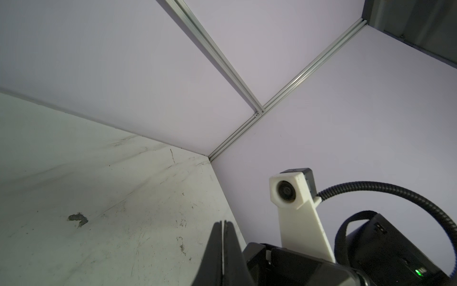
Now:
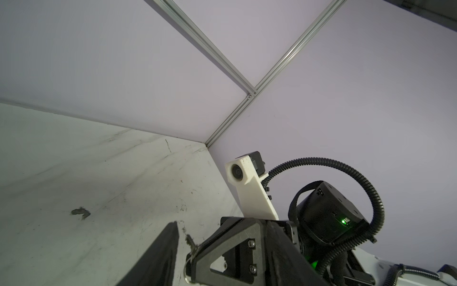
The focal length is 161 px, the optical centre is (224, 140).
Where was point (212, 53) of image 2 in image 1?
[226, 70]
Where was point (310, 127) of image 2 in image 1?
[317, 150]
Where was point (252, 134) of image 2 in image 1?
[257, 152]
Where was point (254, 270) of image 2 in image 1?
moved
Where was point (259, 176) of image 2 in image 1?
moved
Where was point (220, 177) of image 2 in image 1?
[221, 193]
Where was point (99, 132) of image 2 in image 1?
[106, 135]
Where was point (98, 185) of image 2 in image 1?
[100, 191]
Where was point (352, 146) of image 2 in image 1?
[360, 175]
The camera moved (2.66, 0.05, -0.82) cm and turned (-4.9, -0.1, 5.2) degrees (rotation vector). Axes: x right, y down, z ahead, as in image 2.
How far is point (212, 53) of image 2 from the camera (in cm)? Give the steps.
In image 1: (226, 70)
Lens distortion: small, but non-square pixels can throw off triangulation
Estimated depth ~ 53.6 cm
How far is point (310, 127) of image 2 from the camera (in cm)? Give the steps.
In image 1: (317, 150)
Lens distortion: small
Corrected for the turn = (317, 150) rotated by (4.9, 0.1, -5.2) degrees = (317, 128)
Disparity in x = 317 - 310 = 7 px, too small to triangulate
Estimated depth ~ 70.1 cm
